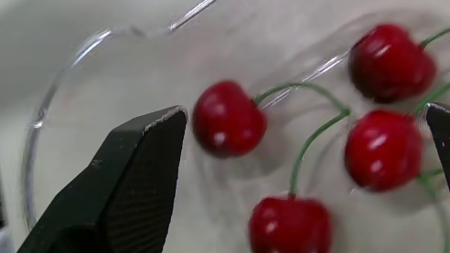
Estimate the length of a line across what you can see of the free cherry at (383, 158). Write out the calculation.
True span ~ 2.8 cm
Opposite edges: (383, 110), (383, 190)
Apparent span = 190 - 110 = 80 px
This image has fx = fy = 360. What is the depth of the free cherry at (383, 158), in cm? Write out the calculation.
Depth = focal length * true span / apparent span = 360 * 2.8 / 80 = 12.6 cm
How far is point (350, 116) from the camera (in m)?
0.145
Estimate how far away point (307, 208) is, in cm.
13.4
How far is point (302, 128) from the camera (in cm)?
15.1
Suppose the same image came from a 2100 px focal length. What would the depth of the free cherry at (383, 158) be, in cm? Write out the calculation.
Depth = focal length * true span / apparent span = 2100 * 2.8 / 80 = 73.5 cm
